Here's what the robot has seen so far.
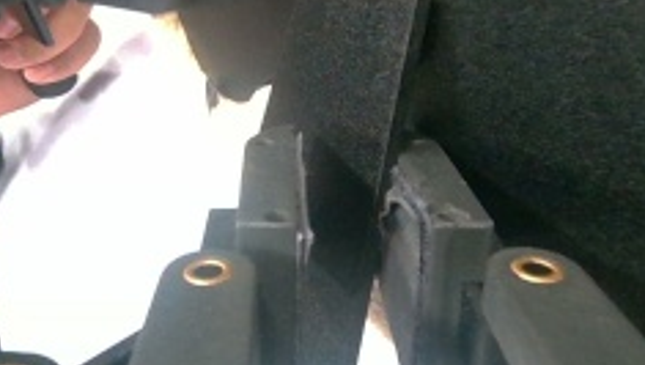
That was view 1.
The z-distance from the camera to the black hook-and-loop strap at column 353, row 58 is 105 millimeters.
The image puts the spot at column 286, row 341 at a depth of 78 millimeters.
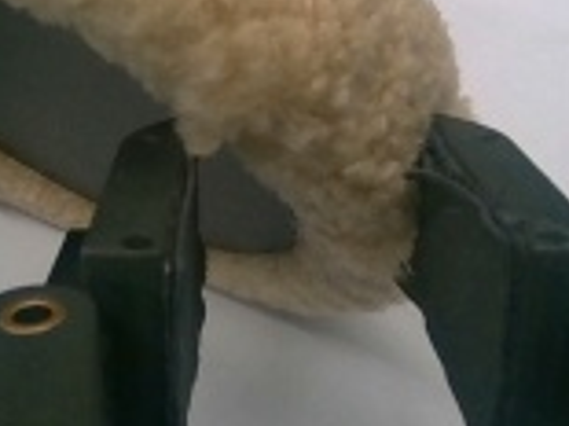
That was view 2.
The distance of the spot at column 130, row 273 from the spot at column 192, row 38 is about 25 millimeters.
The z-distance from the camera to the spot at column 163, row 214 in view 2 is 79 millimeters.
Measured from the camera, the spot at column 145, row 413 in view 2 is 77 millimeters away.
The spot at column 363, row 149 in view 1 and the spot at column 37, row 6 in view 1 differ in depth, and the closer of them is the spot at column 363, row 149 in view 1.
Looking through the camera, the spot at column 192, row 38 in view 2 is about 80 millimeters away.
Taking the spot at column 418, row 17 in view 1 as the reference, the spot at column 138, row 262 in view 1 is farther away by 110 millimeters.
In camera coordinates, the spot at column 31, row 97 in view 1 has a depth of 296 millimeters.
